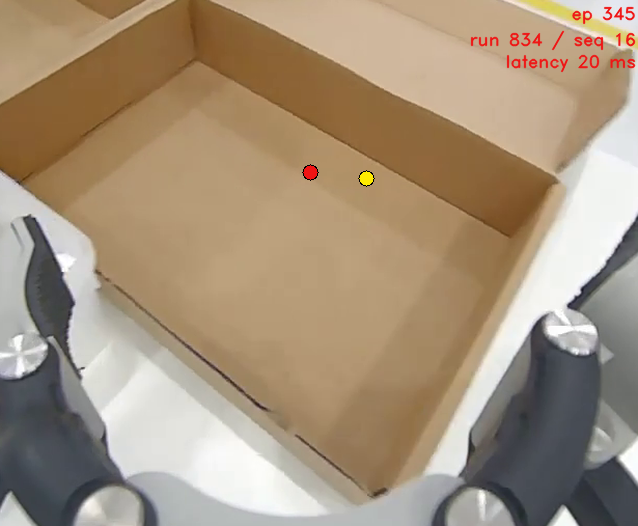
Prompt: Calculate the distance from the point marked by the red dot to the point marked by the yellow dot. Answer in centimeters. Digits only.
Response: 4.4

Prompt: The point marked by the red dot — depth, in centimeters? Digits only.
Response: 37.8

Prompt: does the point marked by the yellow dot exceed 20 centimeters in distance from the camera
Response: Yes

